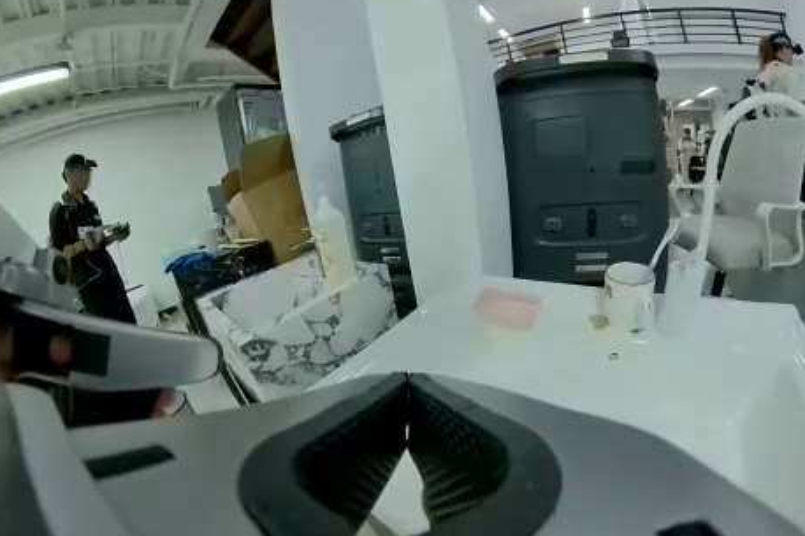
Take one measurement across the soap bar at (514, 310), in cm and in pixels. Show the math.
Real size: about 12.5 cm
Edge pixels: (473, 305), (537, 314)
Apparent size = sqrt((537 - 473)^2 + (314 - 305)^2) = 65 px
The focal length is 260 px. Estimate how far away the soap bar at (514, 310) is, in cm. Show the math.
Distance = focal length * real size / apparent size = 260 * 12.5 / 65 = 50.0 cm
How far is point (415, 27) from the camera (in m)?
0.481
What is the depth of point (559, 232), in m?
0.742
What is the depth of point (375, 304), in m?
0.750
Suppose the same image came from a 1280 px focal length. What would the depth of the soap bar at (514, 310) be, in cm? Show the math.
Distance = focal length * real size / apparent size = 1280 * 12.5 / 65 = 246.2 cm
